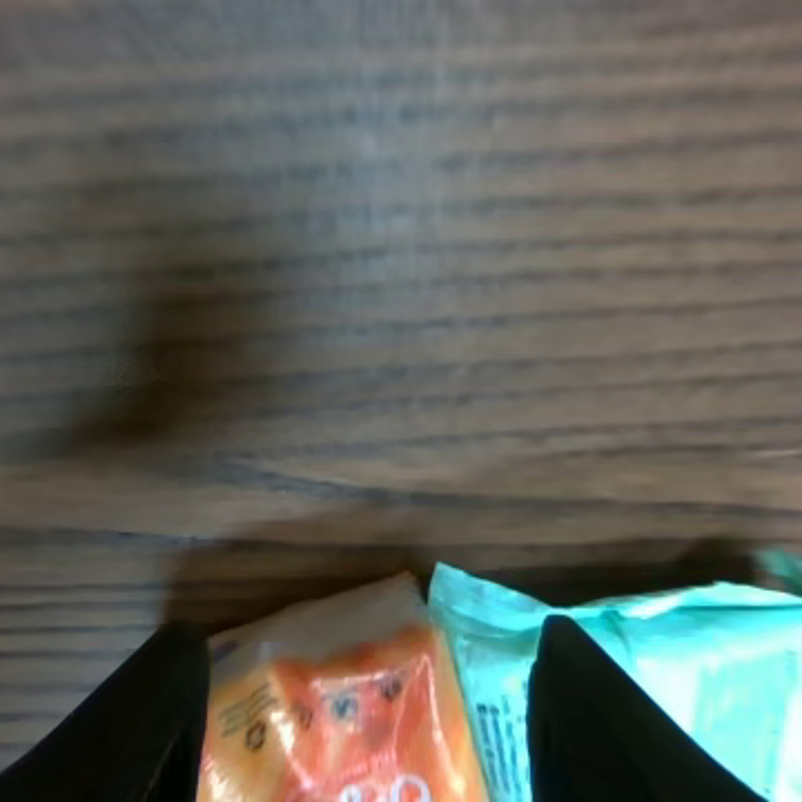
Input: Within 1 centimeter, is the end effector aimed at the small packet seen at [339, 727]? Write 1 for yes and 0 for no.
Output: 0
